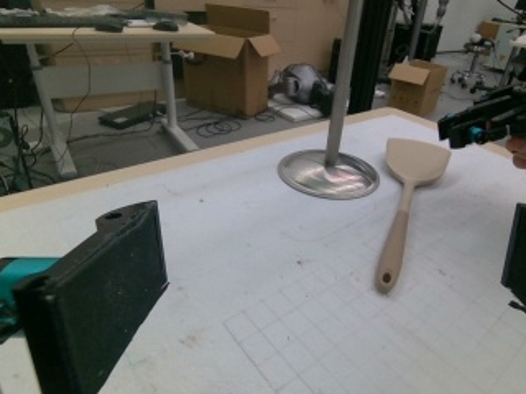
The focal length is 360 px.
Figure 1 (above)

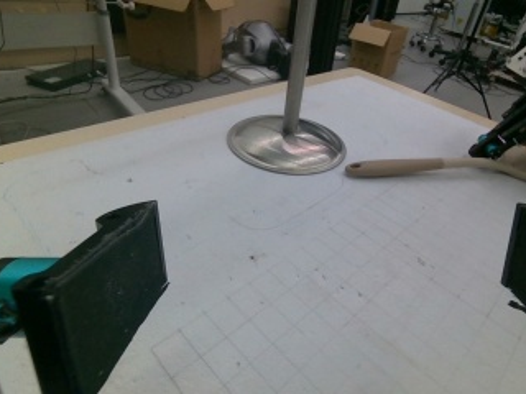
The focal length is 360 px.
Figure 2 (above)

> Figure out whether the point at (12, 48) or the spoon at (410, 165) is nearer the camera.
the spoon at (410, 165)
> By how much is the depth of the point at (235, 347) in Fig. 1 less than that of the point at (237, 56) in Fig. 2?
94.3 inches
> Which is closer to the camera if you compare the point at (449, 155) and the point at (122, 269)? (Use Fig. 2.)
the point at (122, 269)
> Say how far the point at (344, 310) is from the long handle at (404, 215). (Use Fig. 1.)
around 6.5 inches
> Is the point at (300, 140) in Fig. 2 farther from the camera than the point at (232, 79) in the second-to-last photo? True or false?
false
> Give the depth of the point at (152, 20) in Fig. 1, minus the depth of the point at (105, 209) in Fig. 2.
52.1 inches
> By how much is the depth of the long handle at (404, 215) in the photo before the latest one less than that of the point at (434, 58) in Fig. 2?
118.7 inches
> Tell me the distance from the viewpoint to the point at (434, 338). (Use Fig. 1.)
around 11.1 inches
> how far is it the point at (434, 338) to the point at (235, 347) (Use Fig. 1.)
around 6.4 inches
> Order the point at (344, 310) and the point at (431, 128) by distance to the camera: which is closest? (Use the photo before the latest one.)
the point at (344, 310)
